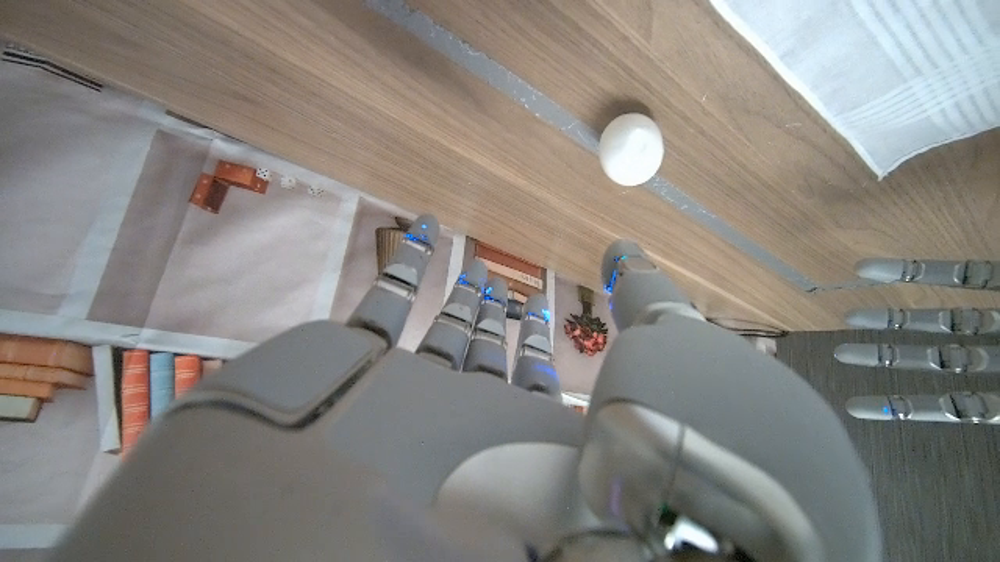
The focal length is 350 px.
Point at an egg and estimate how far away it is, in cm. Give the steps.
Location: (632, 149)
Endpoints: (607, 125), (656, 173)
Span in pixels = sqrt((656 - 607)**2 + (173 - 125)**2) = 69 px
True span ~ 4.8 cm
Distance from the camera = focal length * true span / span in pixels = 350 * 4.8 / 69 = 24.3 cm
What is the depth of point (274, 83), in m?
0.291
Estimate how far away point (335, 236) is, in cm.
42.3
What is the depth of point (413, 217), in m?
0.477
